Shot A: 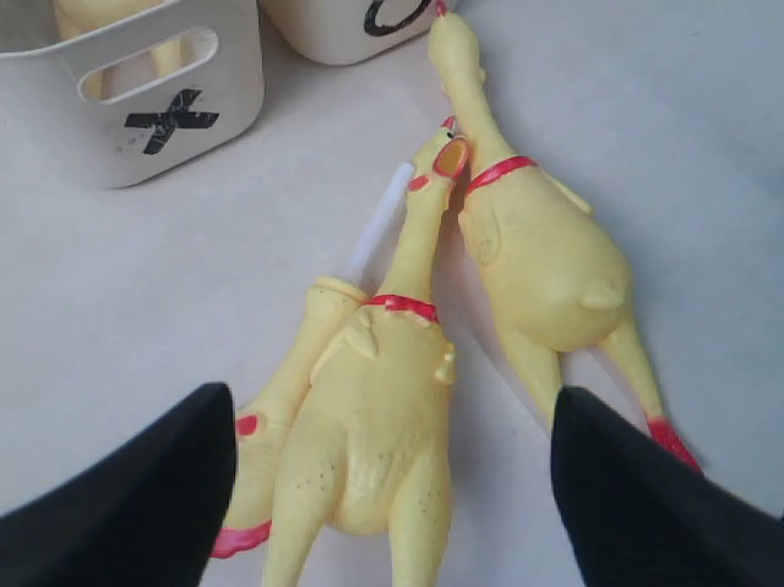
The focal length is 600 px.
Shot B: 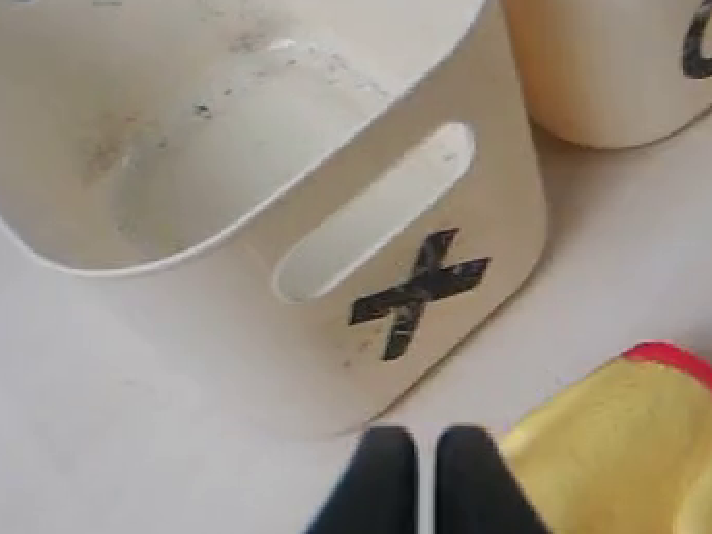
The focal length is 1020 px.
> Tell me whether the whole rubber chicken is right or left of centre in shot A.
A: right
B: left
A
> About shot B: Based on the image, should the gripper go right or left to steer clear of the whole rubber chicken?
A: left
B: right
A
